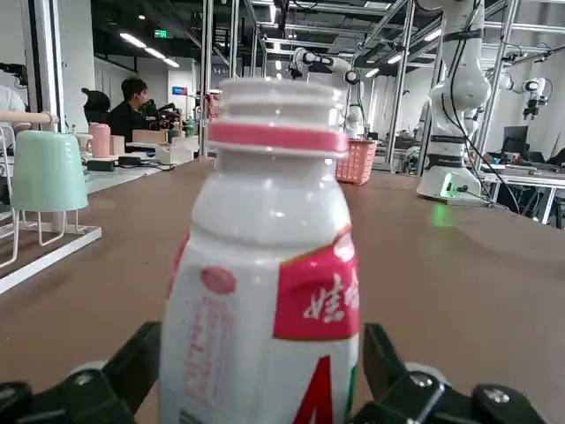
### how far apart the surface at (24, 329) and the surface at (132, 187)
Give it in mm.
roughly 677mm

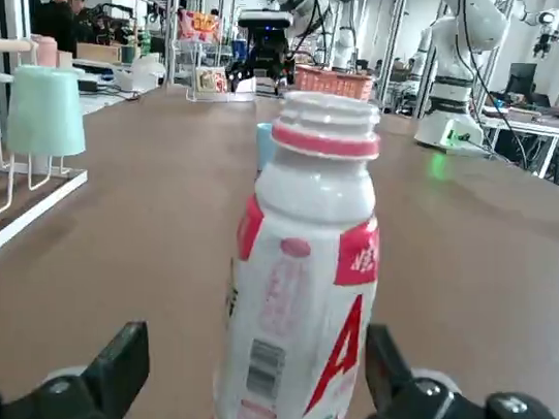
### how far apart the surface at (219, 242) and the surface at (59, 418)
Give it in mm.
roughly 367mm

